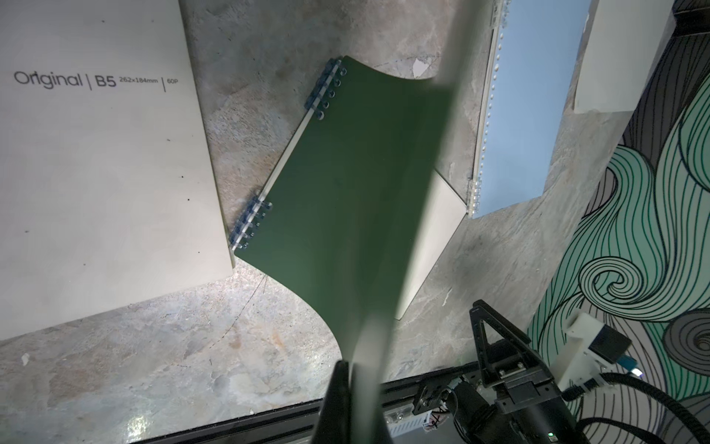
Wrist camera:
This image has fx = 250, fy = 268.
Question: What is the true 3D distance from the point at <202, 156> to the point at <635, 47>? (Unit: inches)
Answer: 27.3 in

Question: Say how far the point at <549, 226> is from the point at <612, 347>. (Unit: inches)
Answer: 11.6 in

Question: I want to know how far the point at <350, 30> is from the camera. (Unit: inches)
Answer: 8.2 in

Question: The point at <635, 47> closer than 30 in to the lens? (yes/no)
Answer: yes

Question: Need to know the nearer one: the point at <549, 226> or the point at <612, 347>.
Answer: the point at <612, 347>

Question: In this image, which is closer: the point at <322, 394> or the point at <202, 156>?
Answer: the point at <202, 156>

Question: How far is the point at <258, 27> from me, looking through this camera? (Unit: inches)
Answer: 7.1 in

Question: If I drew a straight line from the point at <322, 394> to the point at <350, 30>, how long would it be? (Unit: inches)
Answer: 15.5 in

